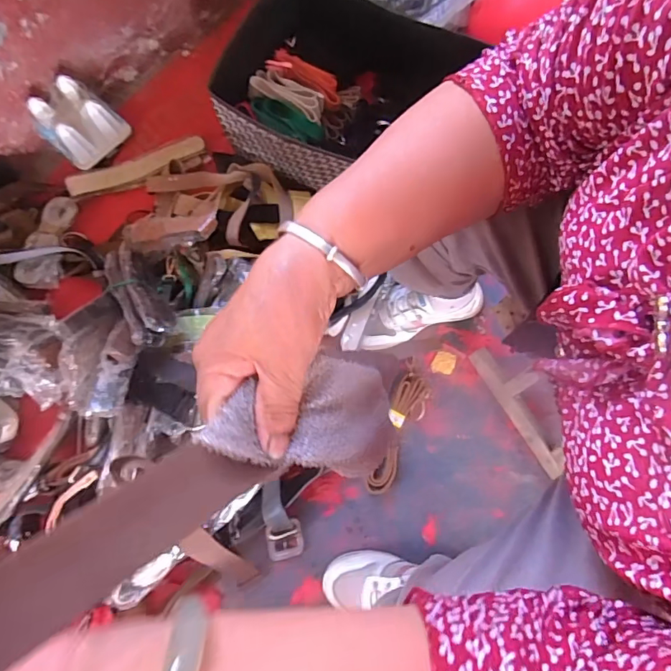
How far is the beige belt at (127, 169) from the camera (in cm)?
89.8
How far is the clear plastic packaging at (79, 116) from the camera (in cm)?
86.2
